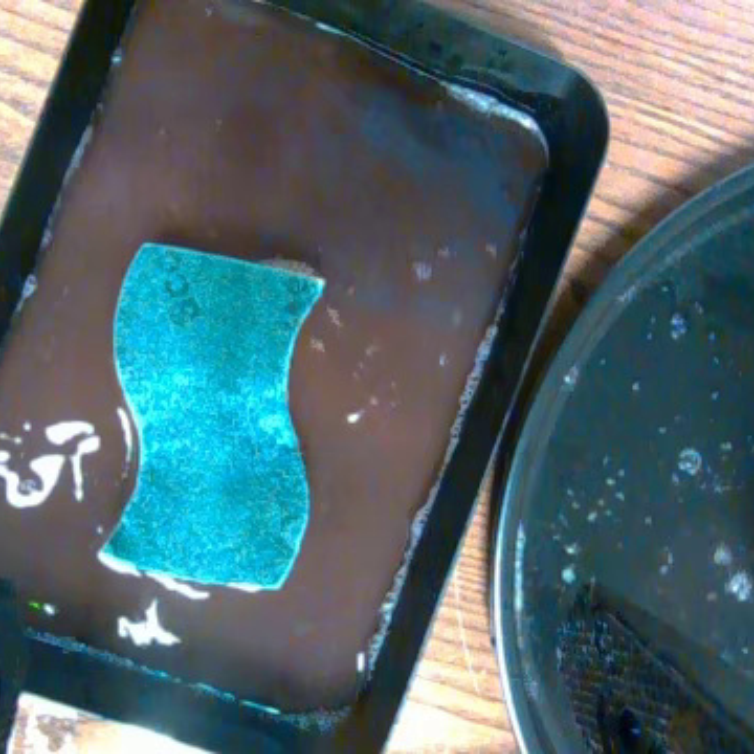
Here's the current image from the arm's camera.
### I want a half-size crop that excludes the teal sponge. Which half do I discard, left or right?
Left.

### With sorted(objs, key=lambda o: -o.x), would the teal sponge appear after or before a detection at the image's centre column?
After.

